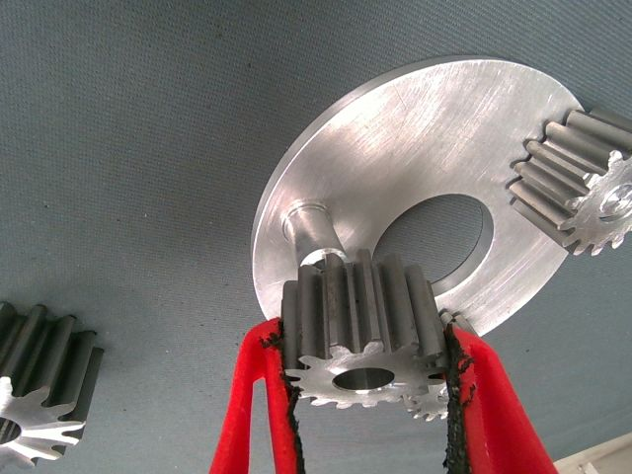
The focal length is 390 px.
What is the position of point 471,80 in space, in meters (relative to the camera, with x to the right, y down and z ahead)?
(0.043, -0.047, 0.112)

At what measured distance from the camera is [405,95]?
110 millimetres

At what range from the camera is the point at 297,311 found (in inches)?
3.53

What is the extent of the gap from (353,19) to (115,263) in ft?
0.343

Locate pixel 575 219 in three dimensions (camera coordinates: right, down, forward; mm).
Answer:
(77, -7, 117)

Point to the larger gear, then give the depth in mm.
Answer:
(40, 385), 111 mm

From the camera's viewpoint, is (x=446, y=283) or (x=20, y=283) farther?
(x=446, y=283)

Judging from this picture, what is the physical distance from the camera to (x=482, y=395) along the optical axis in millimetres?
76

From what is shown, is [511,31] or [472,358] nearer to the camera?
[472,358]

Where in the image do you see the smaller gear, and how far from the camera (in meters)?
(359,331), 0.082 meters

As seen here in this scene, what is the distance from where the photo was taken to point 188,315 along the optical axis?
0.148m

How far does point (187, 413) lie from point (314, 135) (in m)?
0.146

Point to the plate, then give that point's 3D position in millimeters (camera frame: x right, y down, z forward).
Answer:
(415, 129), at (28, -34, 117)

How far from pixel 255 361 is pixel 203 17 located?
0.083m

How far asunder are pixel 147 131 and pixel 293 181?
43mm

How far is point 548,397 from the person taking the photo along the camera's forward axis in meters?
0.276

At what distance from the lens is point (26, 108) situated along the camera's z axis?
95 millimetres

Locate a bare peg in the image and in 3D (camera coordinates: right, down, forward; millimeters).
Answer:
[311,227], at (-3, -4, 116)

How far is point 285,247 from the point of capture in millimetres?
131

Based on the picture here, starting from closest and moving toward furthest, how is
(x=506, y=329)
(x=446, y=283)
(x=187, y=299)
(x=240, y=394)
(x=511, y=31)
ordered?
(x=240, y=394)
(x=511, y=31)
(x=187, y=299)
(x=446, y=283)
(x=506, y=329)

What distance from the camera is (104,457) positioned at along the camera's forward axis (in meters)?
0.186
